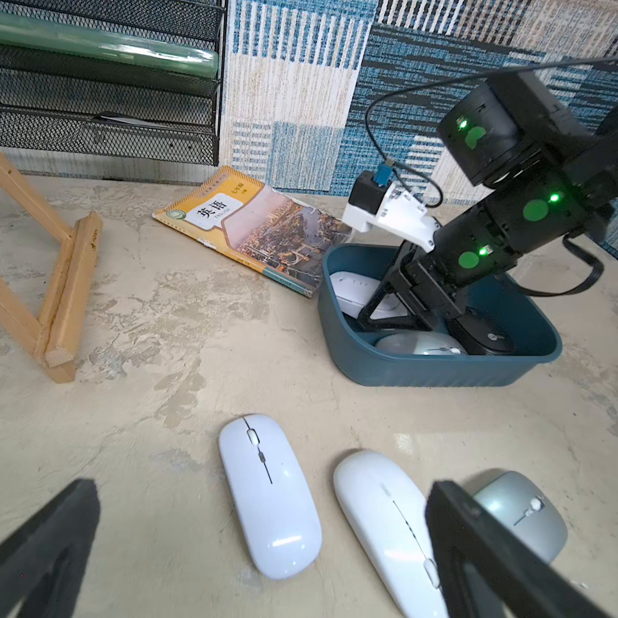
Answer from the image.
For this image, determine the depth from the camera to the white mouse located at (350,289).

413 millimeters

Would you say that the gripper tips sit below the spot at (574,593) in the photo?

no

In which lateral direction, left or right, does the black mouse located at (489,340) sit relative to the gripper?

right

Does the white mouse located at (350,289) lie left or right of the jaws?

right

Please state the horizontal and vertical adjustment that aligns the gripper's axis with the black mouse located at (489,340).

248 millimeters right and 123 millimeters down

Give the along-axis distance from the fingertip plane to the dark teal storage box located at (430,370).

209 millimeters

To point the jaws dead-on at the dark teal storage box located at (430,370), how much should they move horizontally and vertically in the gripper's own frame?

159 millimeters right and 121 millimeters down

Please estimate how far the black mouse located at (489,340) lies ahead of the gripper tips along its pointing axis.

260 millimeters

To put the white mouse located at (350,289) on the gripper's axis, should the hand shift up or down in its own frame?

down

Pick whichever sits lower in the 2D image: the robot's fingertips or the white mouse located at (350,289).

the robot's fingertips

